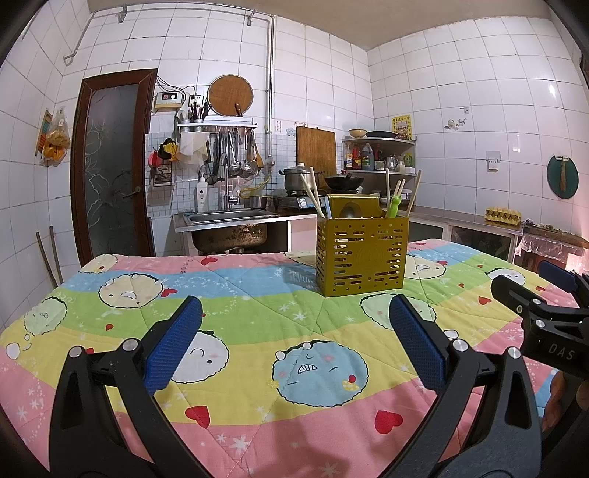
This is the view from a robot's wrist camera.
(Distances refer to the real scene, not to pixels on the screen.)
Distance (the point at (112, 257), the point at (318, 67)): 2.29 m
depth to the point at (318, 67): 1.80 m
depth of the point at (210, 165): 1.48 m
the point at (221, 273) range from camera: 0.44 m
